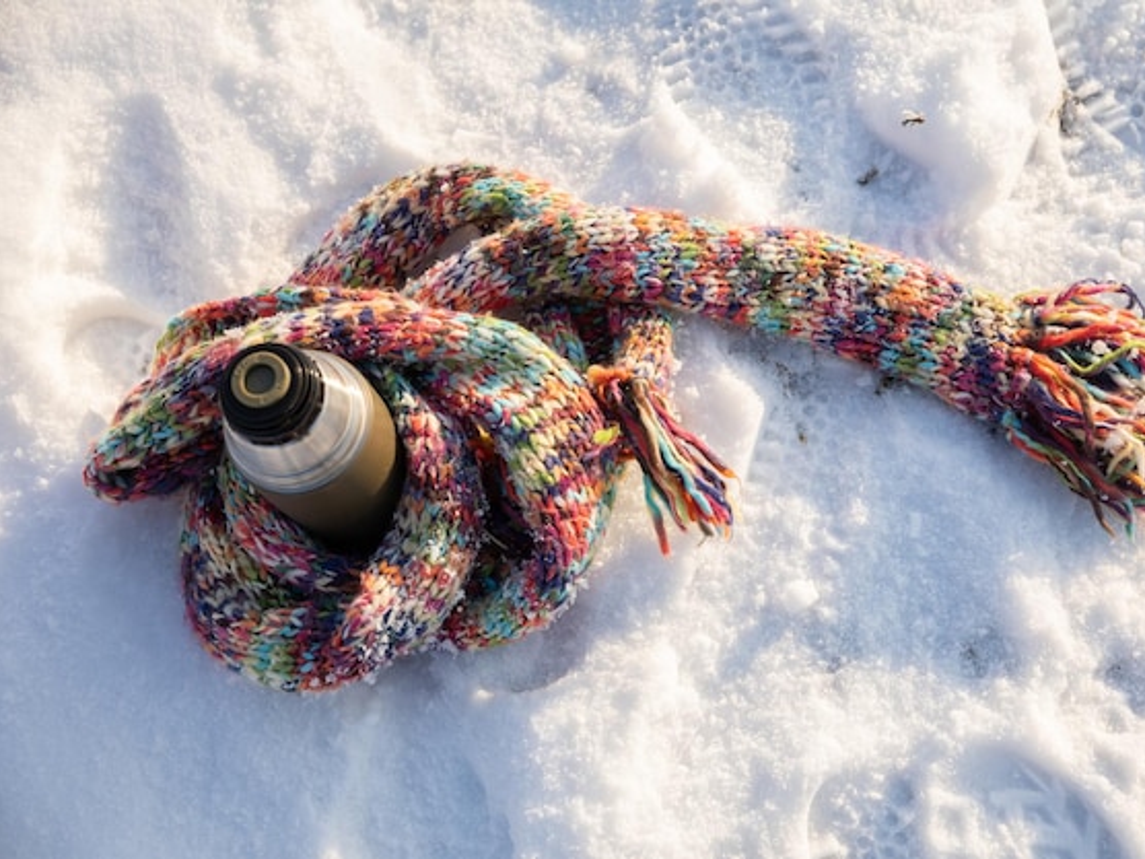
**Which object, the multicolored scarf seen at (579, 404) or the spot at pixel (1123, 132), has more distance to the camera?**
spot at pixel (1123, 132)

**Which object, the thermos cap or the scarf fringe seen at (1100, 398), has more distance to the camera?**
scarf fringe

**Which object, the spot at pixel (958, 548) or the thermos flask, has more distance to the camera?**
spot at pixel (958, 548)

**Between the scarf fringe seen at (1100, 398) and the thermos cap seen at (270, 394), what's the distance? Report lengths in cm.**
47.8

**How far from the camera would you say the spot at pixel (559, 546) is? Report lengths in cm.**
91.2

